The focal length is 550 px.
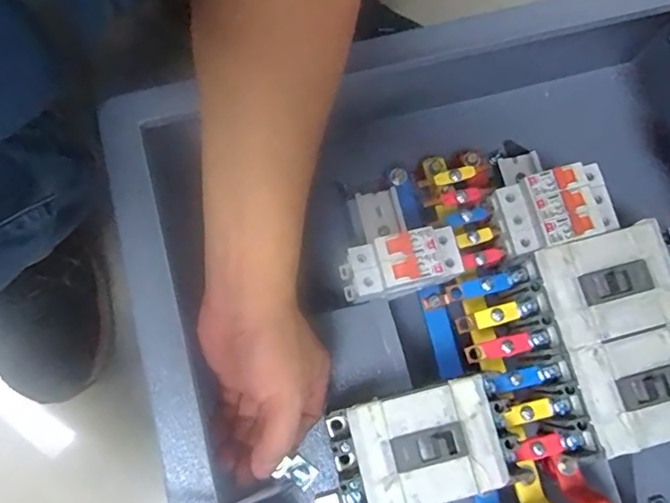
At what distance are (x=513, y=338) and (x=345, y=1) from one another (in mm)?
271

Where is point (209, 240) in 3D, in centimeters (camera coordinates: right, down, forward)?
(-7.7, -0.6, 33.5)

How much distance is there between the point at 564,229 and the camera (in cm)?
39.6

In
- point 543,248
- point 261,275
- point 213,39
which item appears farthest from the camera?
point 543,248

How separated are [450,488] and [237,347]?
16.9 cm

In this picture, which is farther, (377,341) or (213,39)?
(377,341)

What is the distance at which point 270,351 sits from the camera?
33.5 centimetres

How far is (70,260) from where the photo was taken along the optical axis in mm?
470

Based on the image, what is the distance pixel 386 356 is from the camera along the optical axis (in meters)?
0.45

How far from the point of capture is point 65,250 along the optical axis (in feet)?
1.54

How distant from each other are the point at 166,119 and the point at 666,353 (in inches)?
15.26

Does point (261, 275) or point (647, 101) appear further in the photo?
point (647, 101)

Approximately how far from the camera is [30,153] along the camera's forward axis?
15.90 inches

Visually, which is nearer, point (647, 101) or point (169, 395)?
point (169, 395)

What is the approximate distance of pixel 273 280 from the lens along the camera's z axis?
33.0cm

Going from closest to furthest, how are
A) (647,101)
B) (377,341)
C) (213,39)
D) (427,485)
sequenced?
(213,39)
(427,485)
(377,341)
(647,101)

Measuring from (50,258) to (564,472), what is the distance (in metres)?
0.46

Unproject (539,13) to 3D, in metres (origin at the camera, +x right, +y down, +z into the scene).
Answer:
(0.162, -0.188, 0.433)

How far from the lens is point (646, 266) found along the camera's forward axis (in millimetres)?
397

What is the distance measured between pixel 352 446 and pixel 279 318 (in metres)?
0.11

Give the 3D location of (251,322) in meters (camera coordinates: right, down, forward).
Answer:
(-0.051, 0.043, 0.332)

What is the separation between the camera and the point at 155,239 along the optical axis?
1.216 ft

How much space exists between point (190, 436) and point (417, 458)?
14.9 cm
